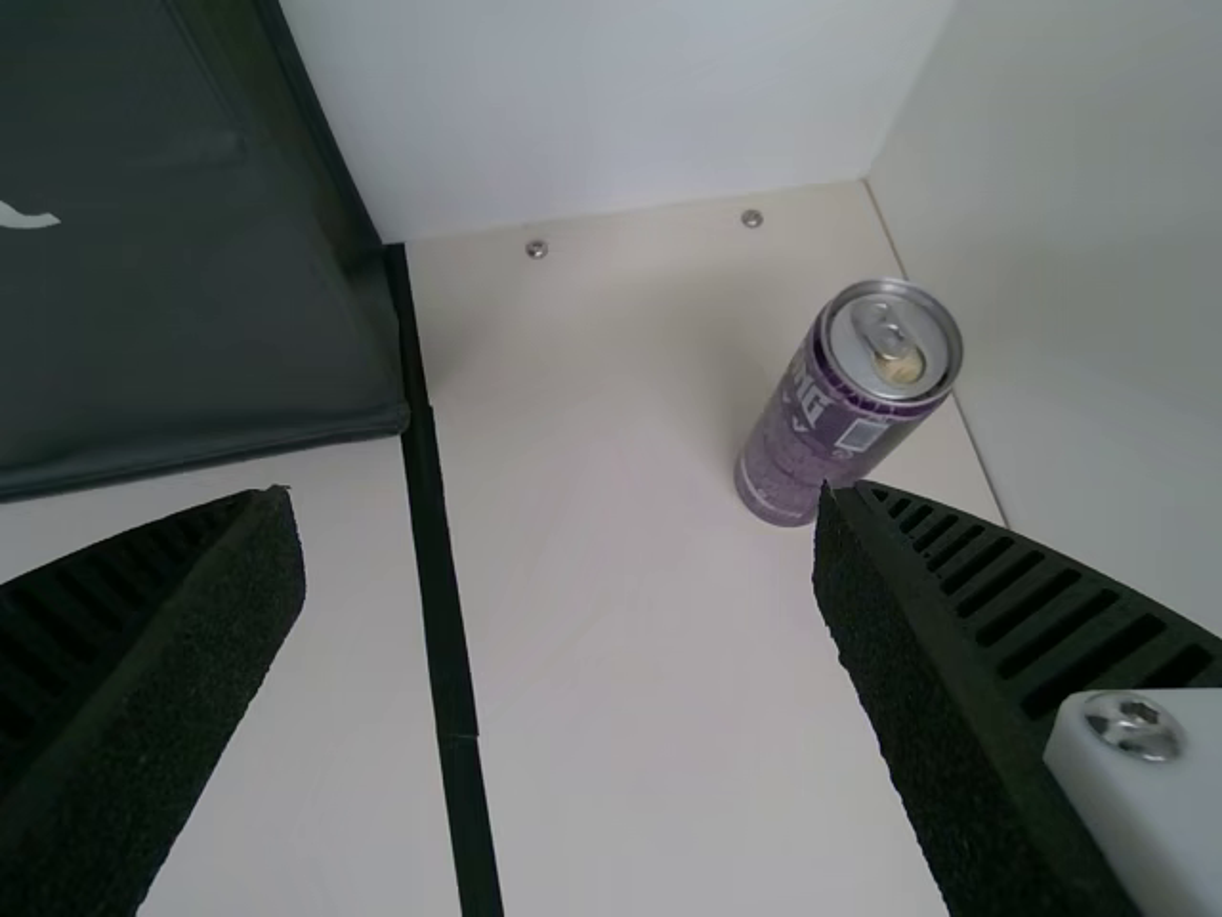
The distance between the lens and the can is 0.27 meters.
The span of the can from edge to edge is 0.06 meters.
